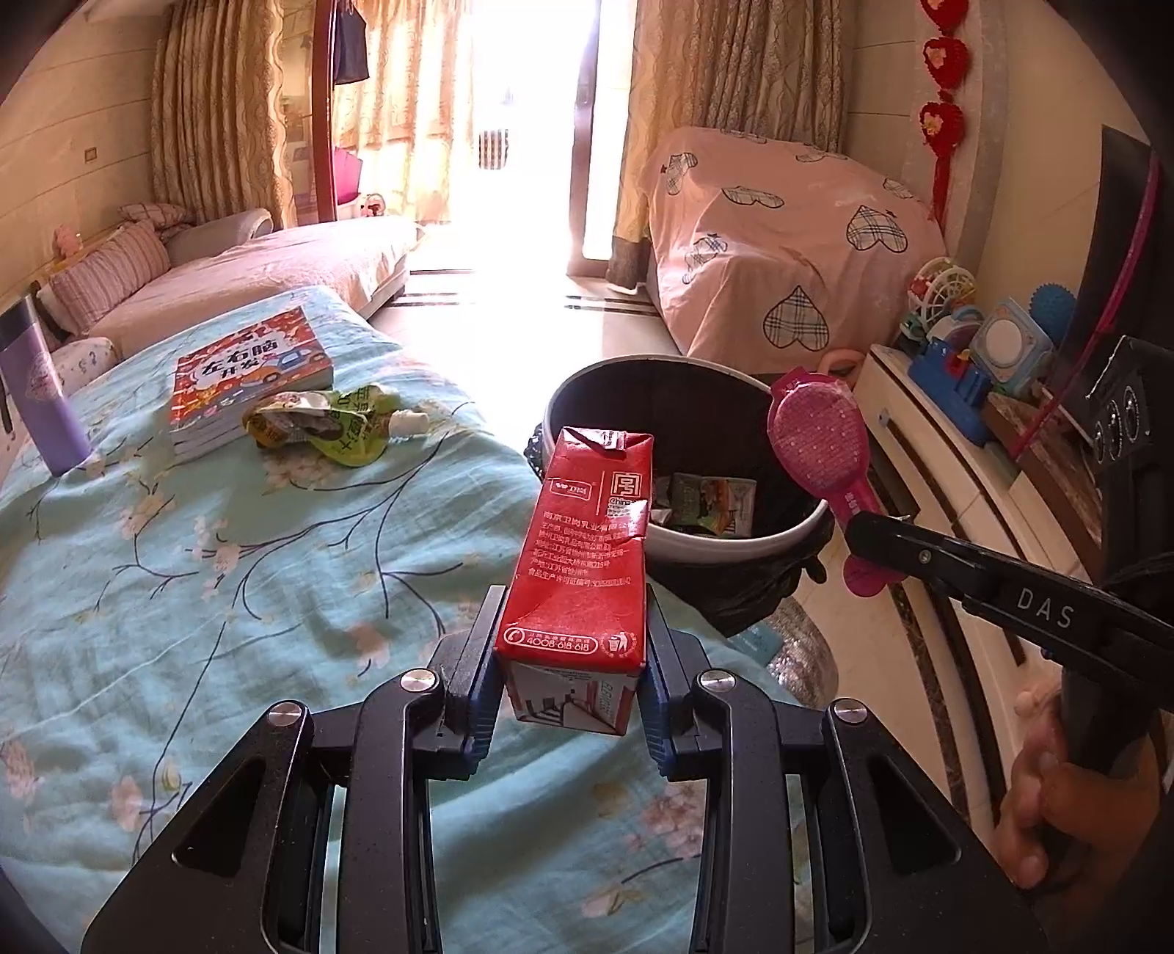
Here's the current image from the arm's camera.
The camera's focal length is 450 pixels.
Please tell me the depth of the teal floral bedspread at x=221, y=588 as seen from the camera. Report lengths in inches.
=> about 8.0 inches
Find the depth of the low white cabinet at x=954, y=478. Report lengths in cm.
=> about 70.0 centimetres
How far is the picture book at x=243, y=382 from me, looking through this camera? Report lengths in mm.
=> about 310 millimetres
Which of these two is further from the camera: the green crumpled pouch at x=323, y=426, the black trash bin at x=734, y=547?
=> the green crumpled pouch
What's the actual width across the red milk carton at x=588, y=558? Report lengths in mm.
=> about 31 millimetres
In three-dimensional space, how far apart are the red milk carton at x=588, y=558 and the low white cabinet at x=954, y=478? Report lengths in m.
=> about 1.016 metres
